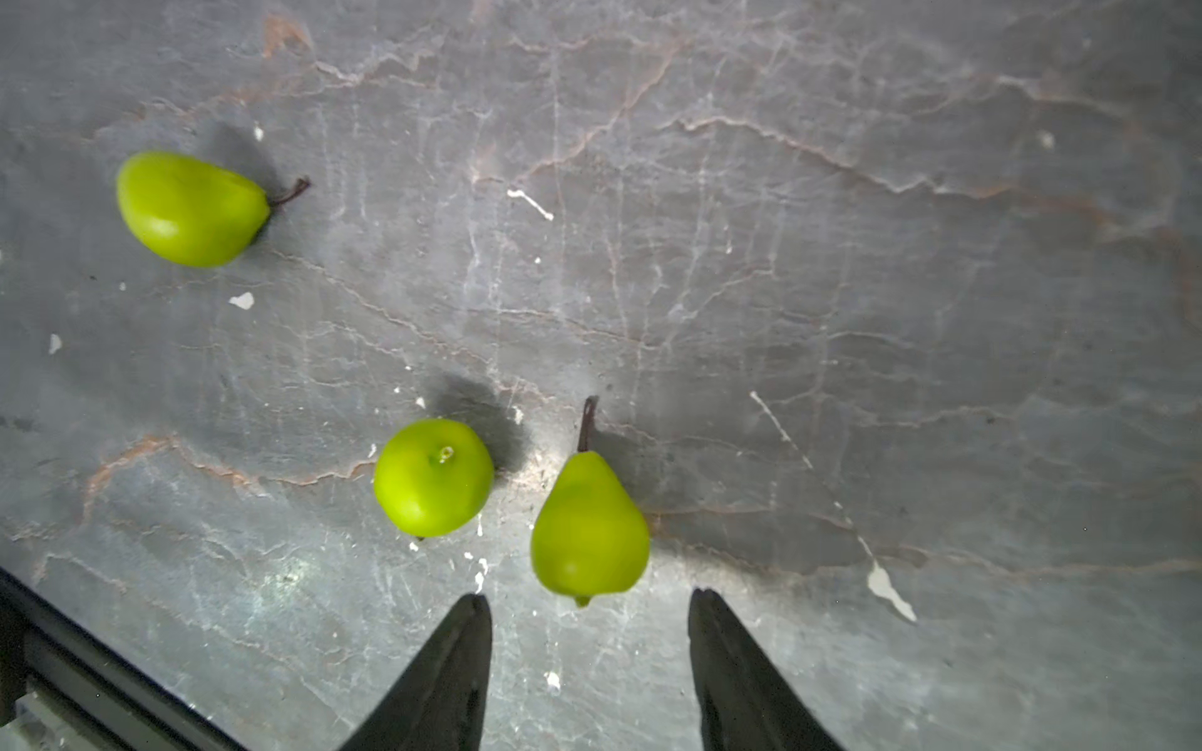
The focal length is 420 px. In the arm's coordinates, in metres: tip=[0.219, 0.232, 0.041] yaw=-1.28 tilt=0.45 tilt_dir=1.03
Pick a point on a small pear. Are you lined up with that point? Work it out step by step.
Small pear: at (590, 541)
Where the gripper would land: (590, 597)
Offset right in the image: about -0.002 m
Offset up in the image: about 0.012 m
Image right, in the arm's axes = (cos(yaw), sin(yaw)) = (cos(-1.28), sin(-1.28)) = (0.287, -0.958)
Image up, in the arm's axes = (-sin(yaw), cos(yaw)) = (0.958, 0.287)
Move = offset right * image right + offset up * image up = -0.002 * (0.287, -0.958) + 0.012 * (0.958, 0.287) = (0.011, 0.005) m
New position = tip + move = (0.219, 0.232) + (0.011, 0.005) = (0.230, 0.237) m
Length of the move = sqrt(0.011^2 + 0.005^2) = 0.012 m
Lined up (within 0.02 m)? 0.012 < 0.02, so yes
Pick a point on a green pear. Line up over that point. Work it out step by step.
Green pear: at (194, 209)
Where the gripper would land: (590, 597)
Offset right in the image: about -0.122 m
Offset up in the image: about 0.090 m
Image right, in the arm's axes = (cos(yaw), sin(yaw)) = (cos(-1.28), sin(-1.28)) = (0.287, -0.958)
Image up, in the arm's axes = (-sin(yaw), cos(yaw)) = (0.958, 0.287)
Move = offset right * image right + offset up * image up = -0.122 * (0.287, -0.958) + 0.090 * (0.958, 0.287) = (0.051, 0.143) m
New position = tip + move = (0.219, 0.232) + (0.051, 0.143) = (0.270, 0.375) m
Length of the move = sqrt(0.051^2 + 0.143^2) = 0.152 m
Already lined up (within 0.02 m)? 0.152 >= 0.02, so no
